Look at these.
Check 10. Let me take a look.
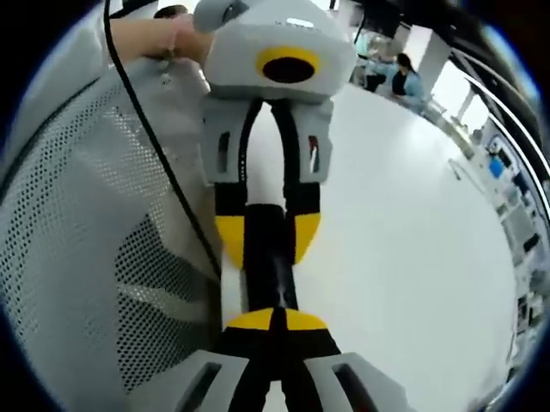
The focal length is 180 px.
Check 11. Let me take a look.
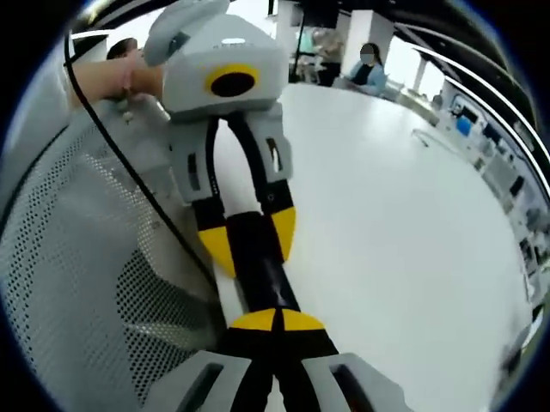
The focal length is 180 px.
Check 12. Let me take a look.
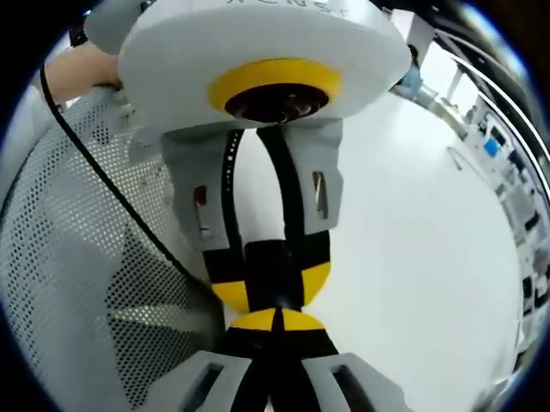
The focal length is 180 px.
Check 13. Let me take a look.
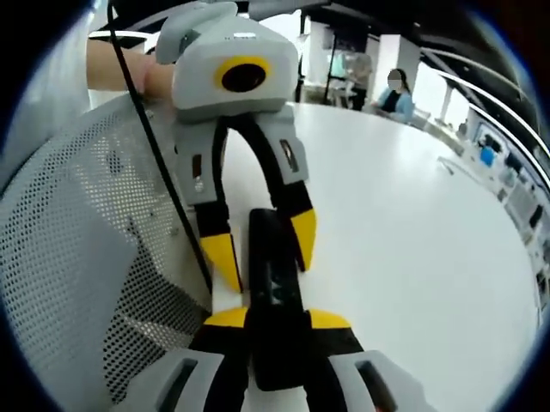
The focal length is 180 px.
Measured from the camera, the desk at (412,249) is 6.5 inches away.
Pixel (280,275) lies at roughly 5.0 inches from the camera.
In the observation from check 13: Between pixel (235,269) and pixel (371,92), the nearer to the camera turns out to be pixel (235,269).
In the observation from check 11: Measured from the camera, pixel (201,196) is 4.7 inches away.
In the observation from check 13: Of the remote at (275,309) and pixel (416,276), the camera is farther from pixel (416,276).
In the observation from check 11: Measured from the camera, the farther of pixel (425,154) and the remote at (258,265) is pixel (425,154).
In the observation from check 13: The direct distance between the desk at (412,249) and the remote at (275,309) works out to 6.7 inches.
